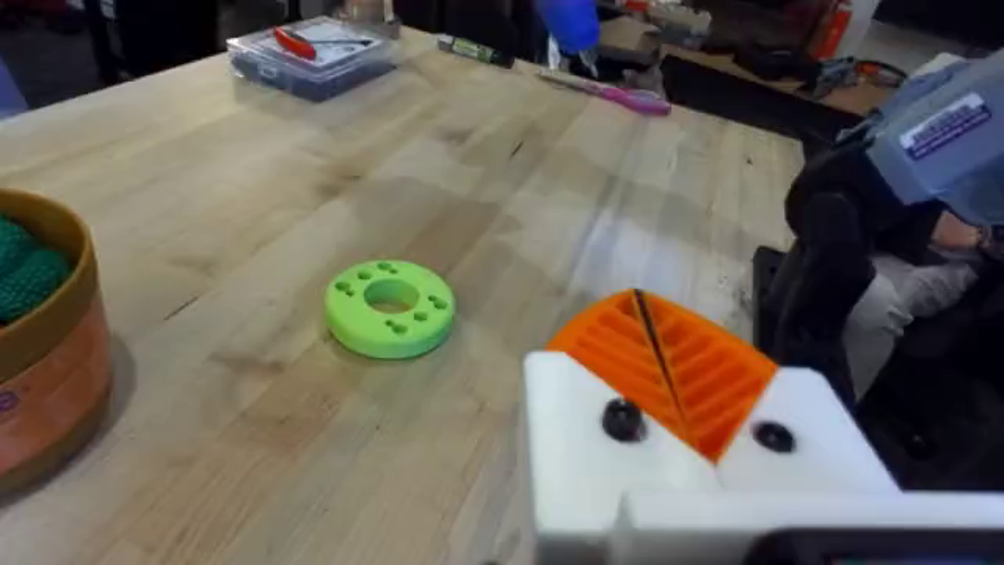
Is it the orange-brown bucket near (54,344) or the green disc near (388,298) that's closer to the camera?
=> The orange-brown bucket is closer to the camera.
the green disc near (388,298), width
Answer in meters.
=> About 0.086 m across.
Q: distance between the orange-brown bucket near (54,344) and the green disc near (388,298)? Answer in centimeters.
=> Best guess: 20.6 cm.
